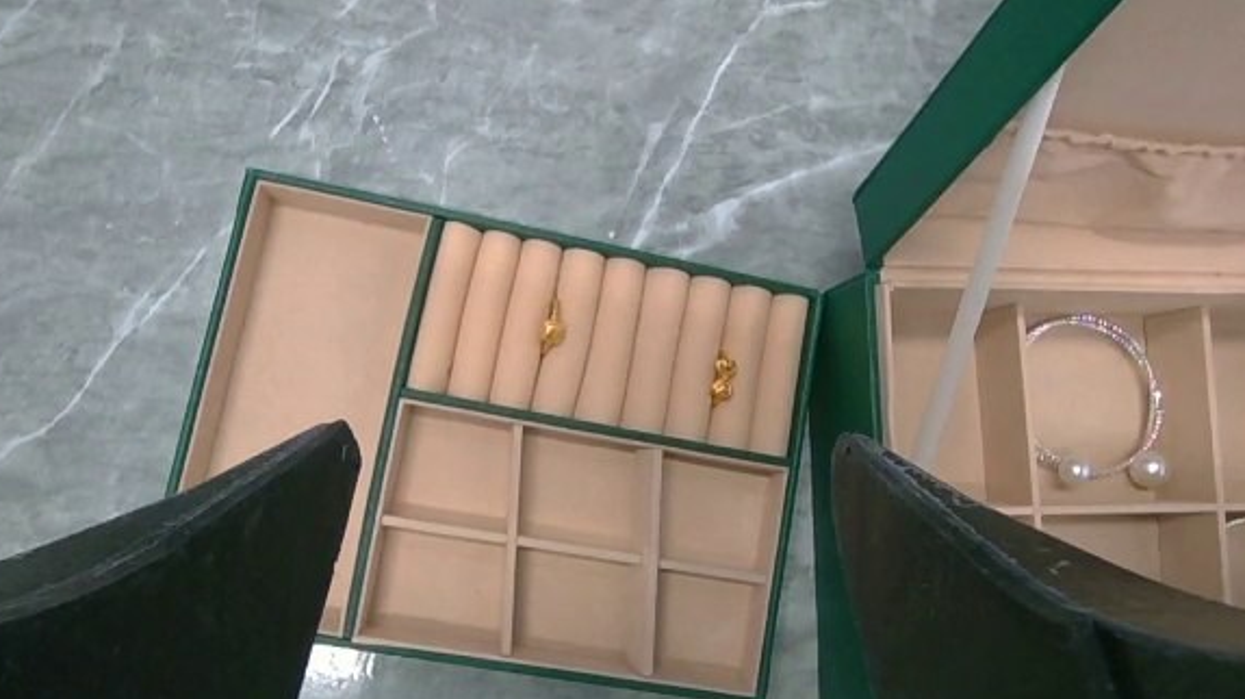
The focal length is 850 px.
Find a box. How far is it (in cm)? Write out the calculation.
Pixel: (575, 409)
Edges: (193, 385), (789, 510)
Span in pixels = √((789 − 193)² + (510 − 385)²) = 609 px
True span ≈ 21.6 cm
Distance = focal length × true span ÷ span in pixels = 850 × 21.6 ÷ 609 = 30.1 cm
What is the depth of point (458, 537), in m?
0.302
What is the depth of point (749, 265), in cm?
34.6
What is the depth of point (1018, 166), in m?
0.214
